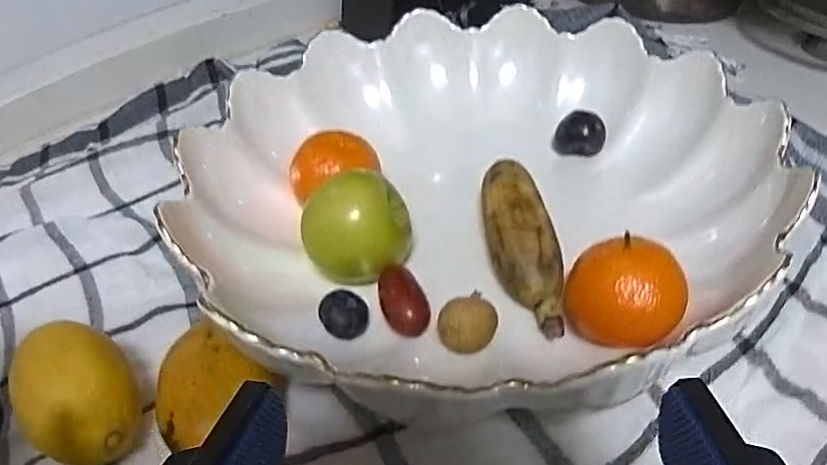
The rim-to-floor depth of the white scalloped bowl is 6.3 centimetres.
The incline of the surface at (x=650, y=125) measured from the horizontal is 50°.
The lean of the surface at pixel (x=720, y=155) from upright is 33°.
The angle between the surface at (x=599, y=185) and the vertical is 80°.
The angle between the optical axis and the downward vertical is 51°.
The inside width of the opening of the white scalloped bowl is 27.4 centimetres.
